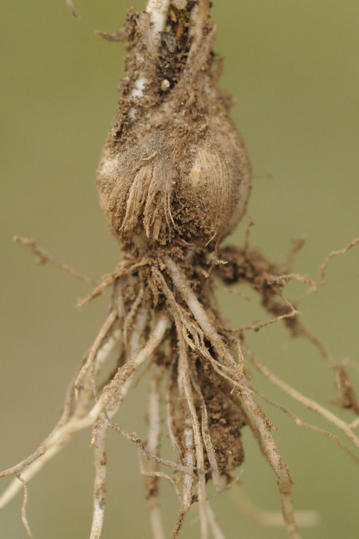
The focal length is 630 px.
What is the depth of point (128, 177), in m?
0.064
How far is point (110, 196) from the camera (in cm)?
6.6
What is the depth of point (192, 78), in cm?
6.6
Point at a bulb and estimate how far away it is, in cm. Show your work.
Location: (173, 142)
Endpoints: (173, 7), (176, 238)
Size in pixels = sqrt((176 - 173)^2 + (238 - 7)^2) = 231 px
Actual size: about 2.4 cm
Depth = focal length * actual size / size in pixels = 630 * 2.4 / 231 = 6.5 cm
